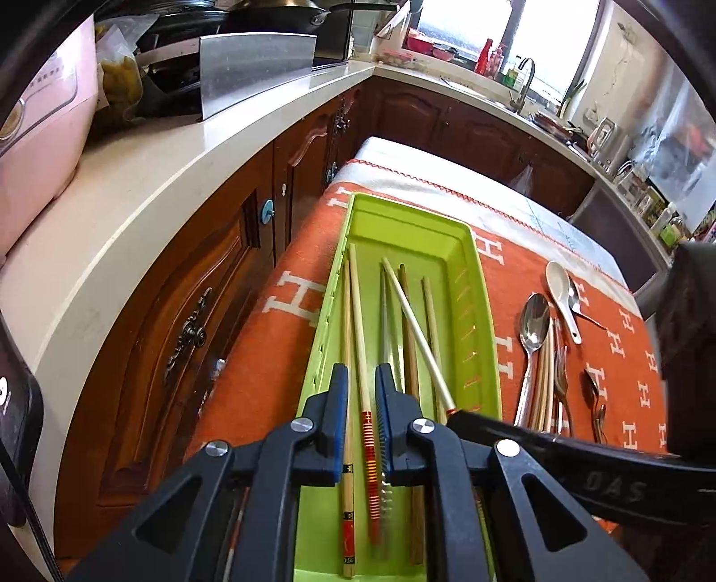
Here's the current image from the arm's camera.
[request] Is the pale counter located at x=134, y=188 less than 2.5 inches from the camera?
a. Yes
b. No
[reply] b
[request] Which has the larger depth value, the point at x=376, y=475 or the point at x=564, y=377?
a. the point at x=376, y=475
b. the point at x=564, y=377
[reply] b
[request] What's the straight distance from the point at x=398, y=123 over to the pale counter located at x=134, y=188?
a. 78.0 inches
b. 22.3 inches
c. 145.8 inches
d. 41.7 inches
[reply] d
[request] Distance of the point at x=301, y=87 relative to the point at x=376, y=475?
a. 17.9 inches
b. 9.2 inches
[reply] a
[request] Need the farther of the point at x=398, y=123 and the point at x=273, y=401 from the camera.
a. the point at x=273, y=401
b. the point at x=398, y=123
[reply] b
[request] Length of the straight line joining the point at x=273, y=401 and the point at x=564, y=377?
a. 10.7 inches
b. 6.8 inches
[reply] a
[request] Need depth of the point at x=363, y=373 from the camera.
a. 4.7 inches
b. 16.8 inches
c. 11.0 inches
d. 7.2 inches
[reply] d
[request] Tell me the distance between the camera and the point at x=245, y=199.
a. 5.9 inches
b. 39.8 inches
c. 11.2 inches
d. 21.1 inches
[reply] c
